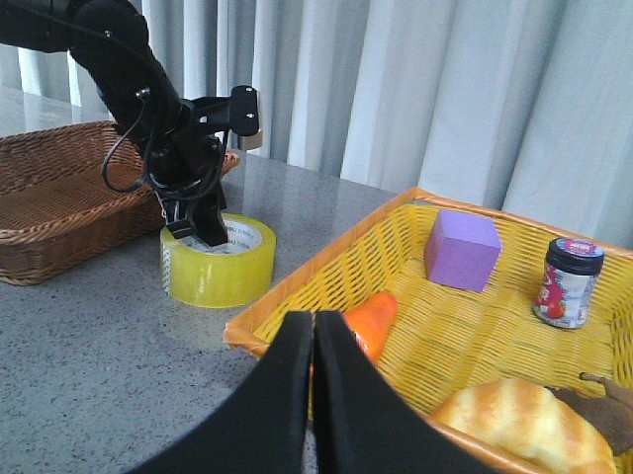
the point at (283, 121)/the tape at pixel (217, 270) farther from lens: The point at (283, 121).
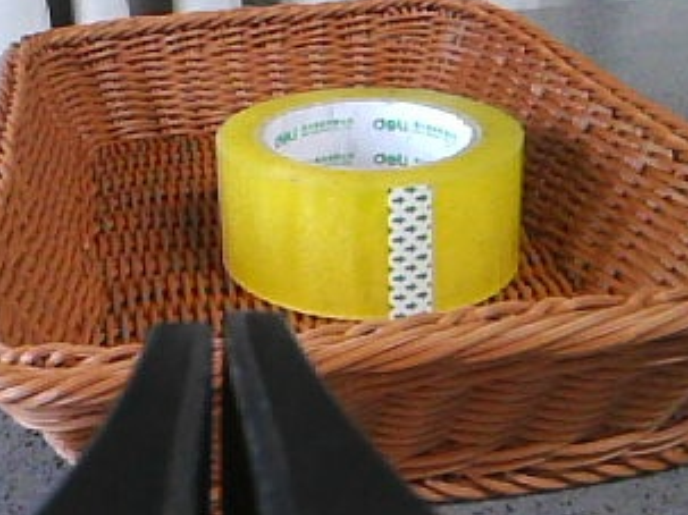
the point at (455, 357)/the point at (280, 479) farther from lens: The point at (455, 357).
